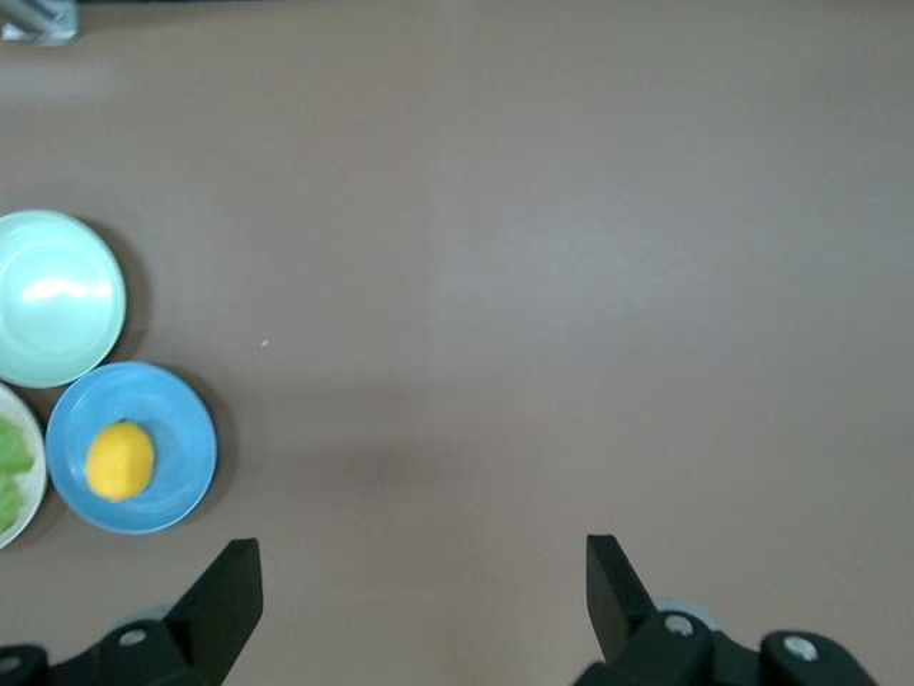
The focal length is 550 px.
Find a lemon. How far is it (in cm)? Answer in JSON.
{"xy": [122, 460], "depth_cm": 59.5}
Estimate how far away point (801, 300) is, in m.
0.610
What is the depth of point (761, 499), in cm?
62.4
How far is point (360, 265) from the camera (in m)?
0.630
